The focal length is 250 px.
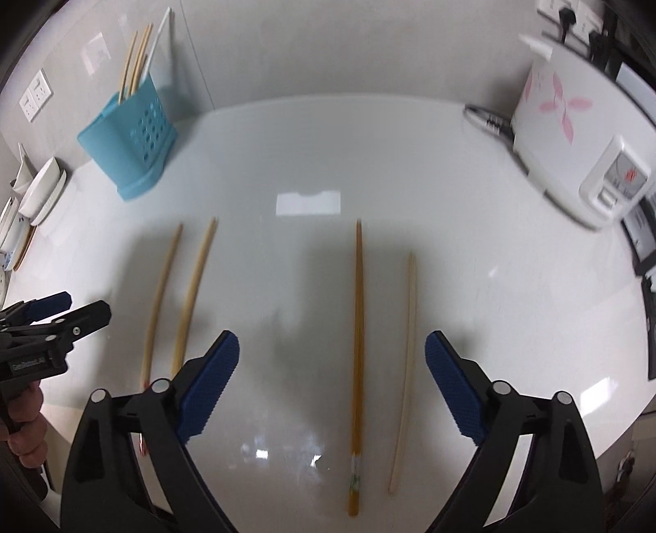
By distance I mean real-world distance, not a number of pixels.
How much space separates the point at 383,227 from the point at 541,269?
0.569 ft

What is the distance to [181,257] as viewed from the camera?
21.6 centimetres

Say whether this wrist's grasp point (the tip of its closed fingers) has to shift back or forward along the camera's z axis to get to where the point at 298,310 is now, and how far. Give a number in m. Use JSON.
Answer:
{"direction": "forward", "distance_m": 0.060}

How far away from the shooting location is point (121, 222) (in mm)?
246

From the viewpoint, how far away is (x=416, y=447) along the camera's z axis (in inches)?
5.49

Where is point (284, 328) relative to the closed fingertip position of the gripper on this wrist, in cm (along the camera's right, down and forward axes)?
(-3.8, 1.0, 5.4)

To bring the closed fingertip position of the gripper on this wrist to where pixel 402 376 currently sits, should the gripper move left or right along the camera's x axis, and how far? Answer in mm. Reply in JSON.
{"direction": "right", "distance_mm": 47}

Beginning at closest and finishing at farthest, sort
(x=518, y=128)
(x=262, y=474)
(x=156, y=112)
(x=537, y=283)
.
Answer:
(x=262, y=474)
(x=537, y=283)
(x=518, y=128)
(x=156, y=112)

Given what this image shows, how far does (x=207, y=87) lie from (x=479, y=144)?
1.389 ft

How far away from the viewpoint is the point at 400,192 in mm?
237

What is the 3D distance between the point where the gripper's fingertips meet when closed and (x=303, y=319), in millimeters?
62

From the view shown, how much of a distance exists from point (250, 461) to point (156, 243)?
231mm

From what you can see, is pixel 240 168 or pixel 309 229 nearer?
pixel 309 229

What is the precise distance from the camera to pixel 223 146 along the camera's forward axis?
0.950 feet

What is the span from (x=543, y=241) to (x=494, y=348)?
0.144 metres

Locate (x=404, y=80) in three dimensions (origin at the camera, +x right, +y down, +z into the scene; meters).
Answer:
(0.108, -0.287, 0.302)

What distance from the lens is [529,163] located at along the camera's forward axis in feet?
0.752

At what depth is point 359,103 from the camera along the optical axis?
0.319 meters

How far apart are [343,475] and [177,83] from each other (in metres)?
0.540

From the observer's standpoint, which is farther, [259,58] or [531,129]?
[259,58]

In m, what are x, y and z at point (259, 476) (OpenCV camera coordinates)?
(-0.054, 0.154, 0.132)

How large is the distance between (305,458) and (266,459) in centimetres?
2.9

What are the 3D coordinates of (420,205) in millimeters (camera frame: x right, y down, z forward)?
(84, -59, 230)

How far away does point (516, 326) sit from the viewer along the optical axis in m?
0.172

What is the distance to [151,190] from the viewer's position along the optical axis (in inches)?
10.46

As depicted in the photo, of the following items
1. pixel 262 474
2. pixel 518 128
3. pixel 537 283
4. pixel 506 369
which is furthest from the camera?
pixel 518 128
